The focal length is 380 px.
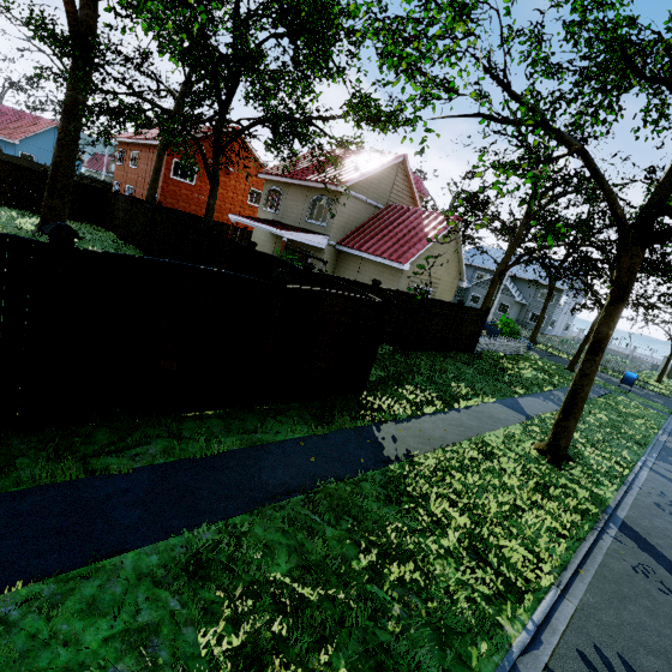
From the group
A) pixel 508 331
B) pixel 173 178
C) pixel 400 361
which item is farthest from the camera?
pixel 173 178

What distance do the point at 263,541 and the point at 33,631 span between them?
6.70ft

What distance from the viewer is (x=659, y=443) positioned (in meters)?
14.6

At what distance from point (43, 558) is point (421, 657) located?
3.58 meters

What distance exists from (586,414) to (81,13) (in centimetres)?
2503

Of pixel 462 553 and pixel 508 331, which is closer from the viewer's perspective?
pixel 462 553

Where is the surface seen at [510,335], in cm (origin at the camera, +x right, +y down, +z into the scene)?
(1143, -1, 2510)

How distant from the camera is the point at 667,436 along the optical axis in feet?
53.3

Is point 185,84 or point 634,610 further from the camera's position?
point 185,84

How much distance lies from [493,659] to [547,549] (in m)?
2.59

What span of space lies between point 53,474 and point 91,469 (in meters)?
0.37

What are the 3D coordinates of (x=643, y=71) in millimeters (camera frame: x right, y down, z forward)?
(6914, -5925, 8808)

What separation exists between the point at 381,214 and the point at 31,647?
79.0 ft

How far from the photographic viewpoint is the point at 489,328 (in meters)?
30.6

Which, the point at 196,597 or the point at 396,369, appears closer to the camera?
the point at 196,597

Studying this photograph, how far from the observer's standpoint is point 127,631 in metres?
3.03

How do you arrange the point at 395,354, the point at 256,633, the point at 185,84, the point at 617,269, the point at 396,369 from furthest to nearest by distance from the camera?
the point at 185,84, the point at 395,354, the point at 396,369, the point at 617,269, the point at 256,633

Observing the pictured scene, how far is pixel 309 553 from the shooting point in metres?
4.34

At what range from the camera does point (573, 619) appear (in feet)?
15.4

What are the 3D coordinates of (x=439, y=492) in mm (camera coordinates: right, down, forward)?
(1762, 2656, 6416)

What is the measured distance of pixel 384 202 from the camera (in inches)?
966

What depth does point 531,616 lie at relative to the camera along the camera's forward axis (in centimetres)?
454

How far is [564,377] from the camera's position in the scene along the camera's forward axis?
22.0 meters
